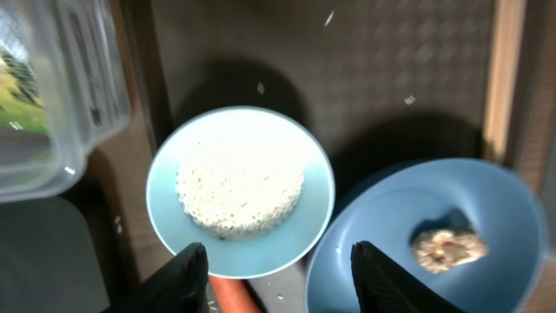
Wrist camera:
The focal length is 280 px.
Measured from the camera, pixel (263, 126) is 18.1 centimeters away.
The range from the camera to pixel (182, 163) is 18.7 centimeters.
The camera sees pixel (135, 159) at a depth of 21.2 centimeters.
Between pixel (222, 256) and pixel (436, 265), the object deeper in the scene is pixel (436, 265).
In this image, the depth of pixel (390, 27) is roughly 20.8 centimeters.
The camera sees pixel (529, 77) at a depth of 23.3 centimeters.
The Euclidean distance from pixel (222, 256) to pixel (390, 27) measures 21.1 centimeters.
